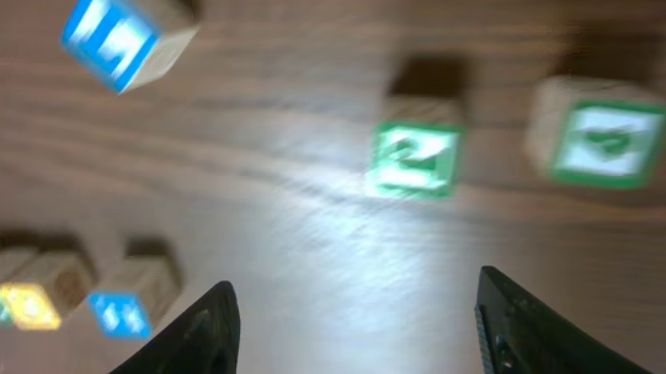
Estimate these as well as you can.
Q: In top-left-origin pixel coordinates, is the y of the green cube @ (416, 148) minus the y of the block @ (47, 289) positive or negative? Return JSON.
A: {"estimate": "negative"}
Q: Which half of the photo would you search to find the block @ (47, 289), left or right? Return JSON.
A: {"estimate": "left"}
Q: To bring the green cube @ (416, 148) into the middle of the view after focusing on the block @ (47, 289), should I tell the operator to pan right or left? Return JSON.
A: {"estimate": "right"}
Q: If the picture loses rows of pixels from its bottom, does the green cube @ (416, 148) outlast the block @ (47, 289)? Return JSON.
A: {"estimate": "yes"}
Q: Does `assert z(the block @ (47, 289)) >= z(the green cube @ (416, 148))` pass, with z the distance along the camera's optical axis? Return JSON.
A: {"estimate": "yes"}
